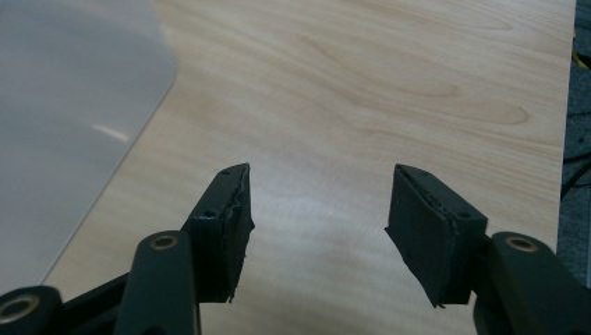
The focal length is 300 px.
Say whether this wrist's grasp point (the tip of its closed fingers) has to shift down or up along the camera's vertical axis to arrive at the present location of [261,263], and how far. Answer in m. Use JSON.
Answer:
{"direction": "down", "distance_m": 0.036}

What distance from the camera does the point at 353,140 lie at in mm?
165

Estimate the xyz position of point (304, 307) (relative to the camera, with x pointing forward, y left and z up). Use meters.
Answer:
(0.136, -0.005, -0.063)

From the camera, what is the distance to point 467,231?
0.227 feet

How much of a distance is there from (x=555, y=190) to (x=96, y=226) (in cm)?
23.5

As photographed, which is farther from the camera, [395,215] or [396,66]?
[396,66]

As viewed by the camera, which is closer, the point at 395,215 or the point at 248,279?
the point at 395,215

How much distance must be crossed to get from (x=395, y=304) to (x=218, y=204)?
10.5 cm

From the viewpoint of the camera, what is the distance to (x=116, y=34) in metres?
0.183

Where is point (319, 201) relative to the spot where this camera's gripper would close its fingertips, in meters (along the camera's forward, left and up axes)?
(0.040, -0.004, -0.009)

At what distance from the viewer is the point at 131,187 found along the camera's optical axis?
0.152 metres

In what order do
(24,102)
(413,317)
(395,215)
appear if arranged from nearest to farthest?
1. (395,215)
2. (413,317)
3. (24,102)

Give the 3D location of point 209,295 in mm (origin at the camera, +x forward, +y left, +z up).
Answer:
(75, 21, -32)

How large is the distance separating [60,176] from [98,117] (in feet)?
0.117

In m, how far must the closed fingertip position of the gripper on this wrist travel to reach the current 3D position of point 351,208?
0.046

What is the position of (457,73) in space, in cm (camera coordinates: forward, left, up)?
(18.2, -9.9, 5.7)

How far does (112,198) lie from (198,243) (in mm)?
104

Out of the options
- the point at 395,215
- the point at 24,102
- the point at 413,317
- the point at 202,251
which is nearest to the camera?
the point at 202,251

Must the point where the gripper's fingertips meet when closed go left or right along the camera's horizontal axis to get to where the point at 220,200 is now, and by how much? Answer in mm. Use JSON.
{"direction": "left", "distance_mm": 28}

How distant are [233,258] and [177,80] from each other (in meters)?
0.131

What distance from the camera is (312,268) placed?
0.466 ft

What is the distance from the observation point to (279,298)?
13.7cm

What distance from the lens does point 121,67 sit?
0.574 ft

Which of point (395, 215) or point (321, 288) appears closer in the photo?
point (395, 215)

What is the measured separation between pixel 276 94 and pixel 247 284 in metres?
0.102

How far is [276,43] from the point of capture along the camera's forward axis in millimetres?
184

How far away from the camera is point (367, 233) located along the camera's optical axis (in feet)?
0.486
